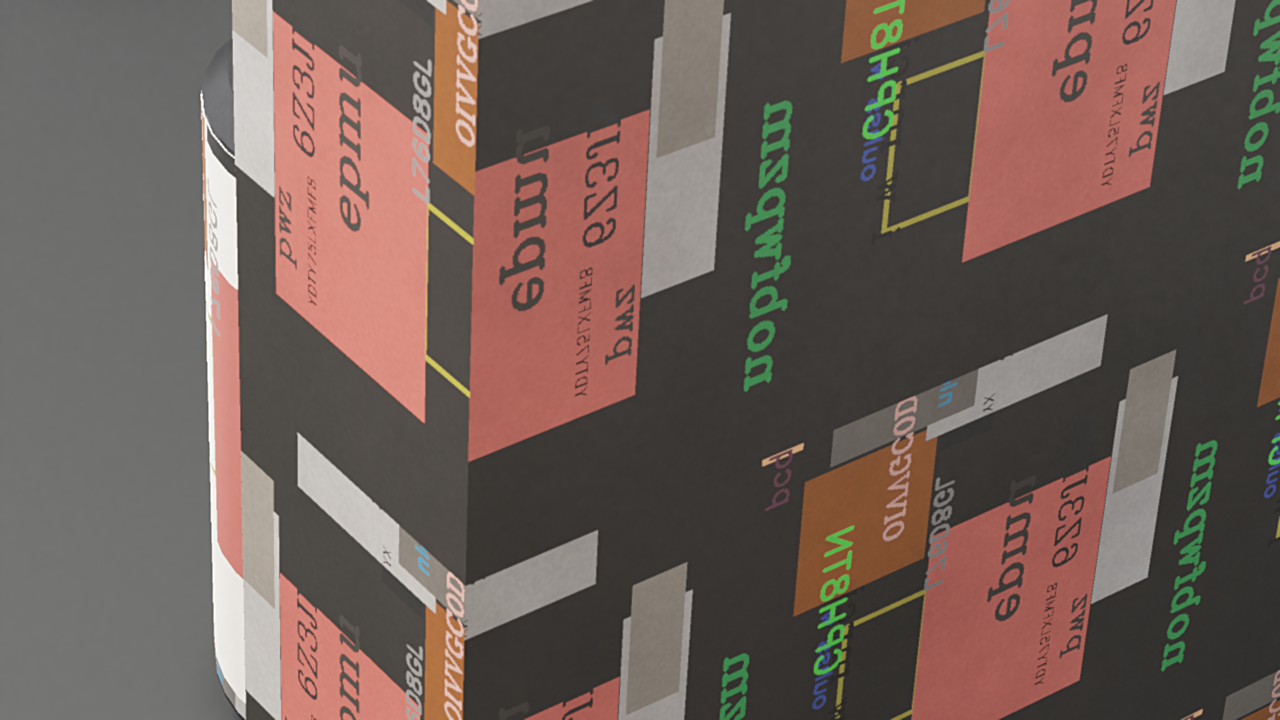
(1) Looking at this photo, what's the depth of the spot at pixel (798,122), in cm? Round it.
Solution: 48 cm
(2) Would the spot at pixel (184,593) be more than 90 cm from the camera in this shot? (Y/N)
Solution: N
(3) How far back from the spot at pixel (358,481) is the spot at pixel (61,153) along the optical axis, in cm? Round it.
Solution: 30 cm
(4) Between the spot at pixel (247,622) and the spot at pixel (798,122), how far is it, in cm? Round it.
Solution: 12 cm
